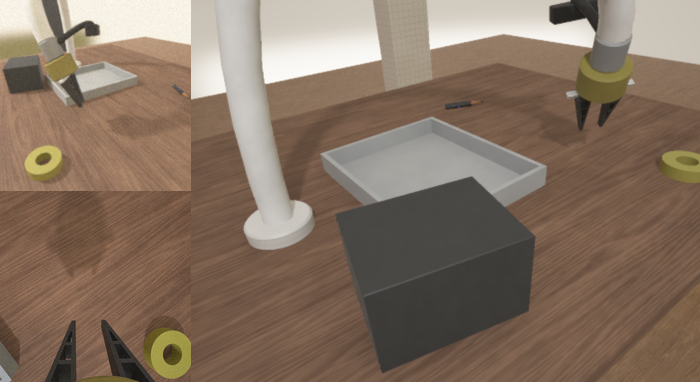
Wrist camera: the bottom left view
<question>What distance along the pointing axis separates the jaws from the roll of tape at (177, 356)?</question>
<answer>Roughly 3.5 cm.</answer>
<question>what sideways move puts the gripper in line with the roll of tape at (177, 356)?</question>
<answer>Right by 14.5 cm.</answer>
